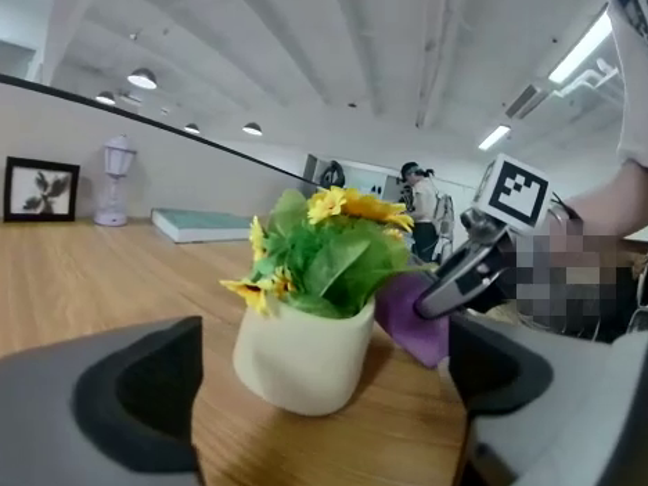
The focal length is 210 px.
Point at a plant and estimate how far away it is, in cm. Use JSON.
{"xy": [324, 252], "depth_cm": 14.3}
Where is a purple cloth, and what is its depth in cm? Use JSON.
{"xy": [423, 338], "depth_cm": 19.4}
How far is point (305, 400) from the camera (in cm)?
11.5
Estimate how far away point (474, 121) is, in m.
3.797
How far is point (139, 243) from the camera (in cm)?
29.2
